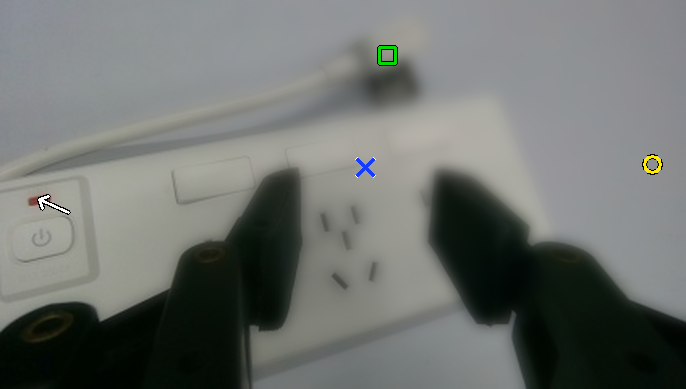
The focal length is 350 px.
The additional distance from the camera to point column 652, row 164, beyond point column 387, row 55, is 5.0cm.
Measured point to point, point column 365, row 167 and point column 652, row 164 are 18.5cm apart.
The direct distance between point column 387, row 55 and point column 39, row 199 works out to 14.5cm.
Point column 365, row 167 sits 14.7cm from the camera.
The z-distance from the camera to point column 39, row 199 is 12.1cm.
